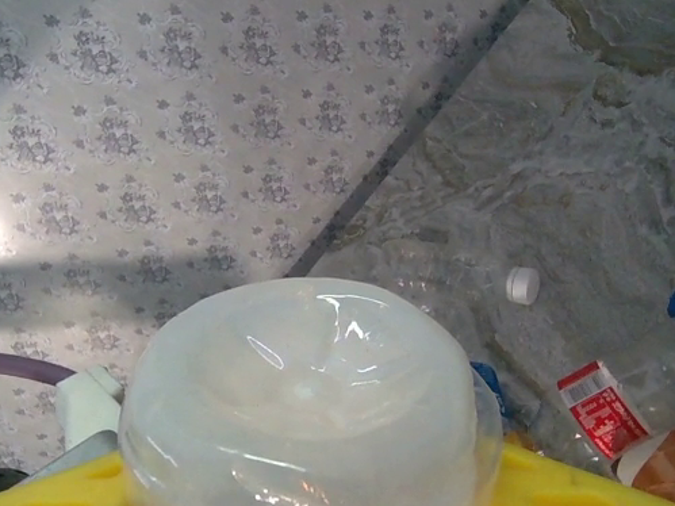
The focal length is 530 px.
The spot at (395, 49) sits 0.677 metres from the camera.
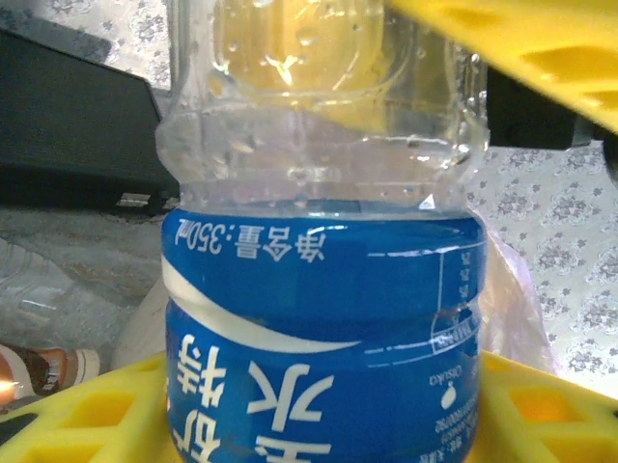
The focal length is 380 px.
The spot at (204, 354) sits 0.062 metres from the camera.
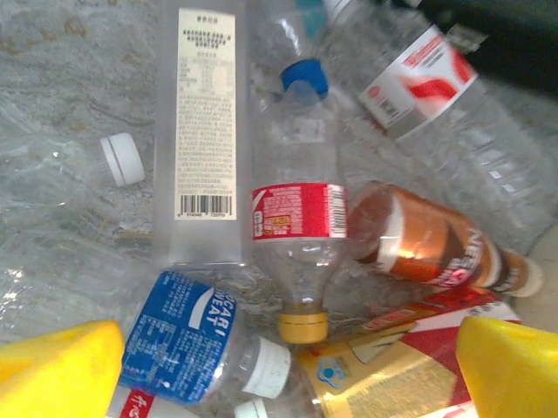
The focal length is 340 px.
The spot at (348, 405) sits 0.183 metres from the camera.
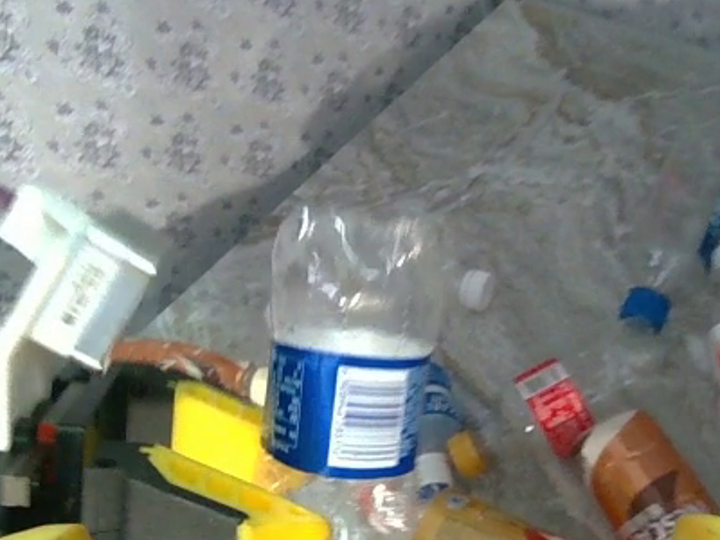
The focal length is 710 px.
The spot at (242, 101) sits 0.733 metres from the camera.
